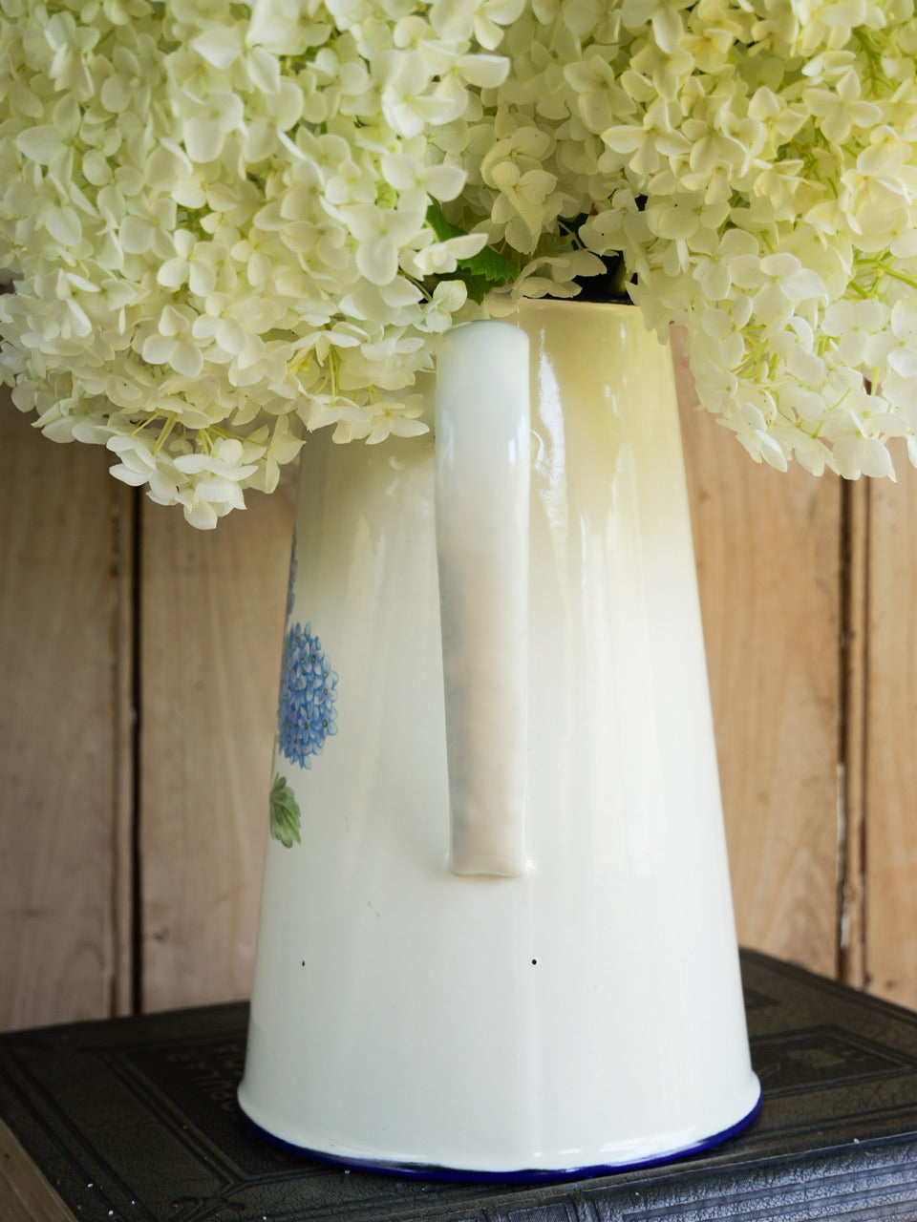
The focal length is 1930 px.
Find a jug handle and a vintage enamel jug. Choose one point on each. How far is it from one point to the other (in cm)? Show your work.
Jug handle: pixel (484, 589), depth ≈ 57.7 cm
Vintage enamel jug: pixel (502, 785), depth ≈ 58.5 cm
Gap across the image ≈ 6.0 cm
Depth gap = 58.5 - 57.7 = 0.8 cm
Straight-line distance = √(gap across the image² + depth gap²) = √(6.0² + 0.8²) = 6.1 cm
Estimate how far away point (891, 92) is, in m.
0.551
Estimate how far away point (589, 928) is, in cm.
62.2
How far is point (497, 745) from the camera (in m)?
0.583
